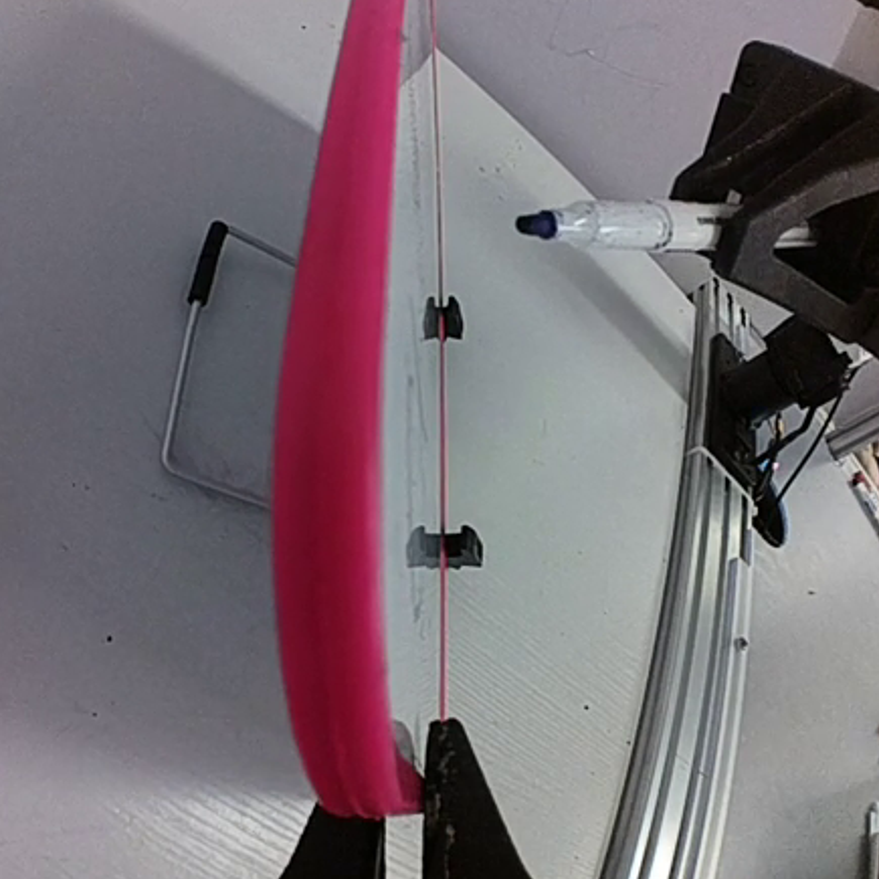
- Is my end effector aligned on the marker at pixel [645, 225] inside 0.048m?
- No.
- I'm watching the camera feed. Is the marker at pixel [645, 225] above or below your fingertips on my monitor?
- Above.
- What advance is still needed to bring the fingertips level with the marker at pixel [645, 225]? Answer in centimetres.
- 5.4cm.
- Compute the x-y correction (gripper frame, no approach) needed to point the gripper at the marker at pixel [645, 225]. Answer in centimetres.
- Right: 4.1cm, up: 6.5cm.
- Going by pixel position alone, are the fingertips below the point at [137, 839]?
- No.
